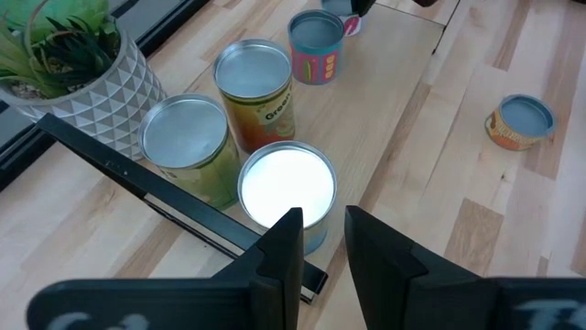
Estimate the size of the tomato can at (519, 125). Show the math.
True span ≈ 7.3 cm
Edges: (502, 146), (540, 101)
Span in the image = √((540 − 502)² + (146 − 101)²) = 59 px
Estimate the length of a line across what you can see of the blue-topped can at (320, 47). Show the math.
True span ≈ 5.8 cm
Edges: (290, 47), (341, 47)
Span in the image = 341 − 290 = 51 px
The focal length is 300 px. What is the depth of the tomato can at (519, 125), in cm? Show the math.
Depth = focal length × true span / span in the image = 300 × 7.3 / 59 = 37.1 cm
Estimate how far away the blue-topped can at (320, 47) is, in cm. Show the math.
Depth = focal length × true span / span in the image = 300 × 5.8 / 51 = 34.1 cm
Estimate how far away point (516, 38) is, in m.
0.467
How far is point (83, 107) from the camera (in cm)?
28.0
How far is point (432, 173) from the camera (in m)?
0.364
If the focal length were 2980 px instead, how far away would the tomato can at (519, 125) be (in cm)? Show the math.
Depth = focal length × true span / span in the image = 2980 × 7.3 / 59 = 368.7 cm
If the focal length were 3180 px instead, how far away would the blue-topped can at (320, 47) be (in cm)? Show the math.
Depth = focal length × true span / span in the image = 3180 × 5.8 / 51 = 361.6 cm
